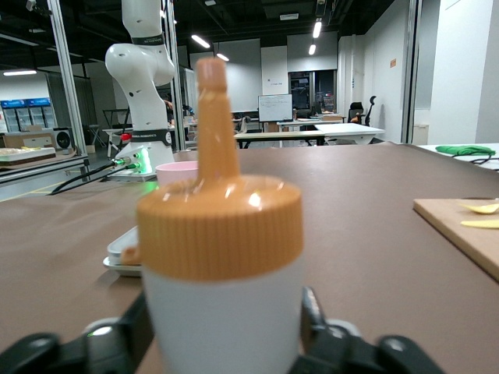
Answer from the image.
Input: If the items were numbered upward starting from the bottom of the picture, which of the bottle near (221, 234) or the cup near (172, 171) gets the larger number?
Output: the cup
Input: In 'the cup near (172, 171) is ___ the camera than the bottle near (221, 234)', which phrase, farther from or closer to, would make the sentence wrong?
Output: closer to
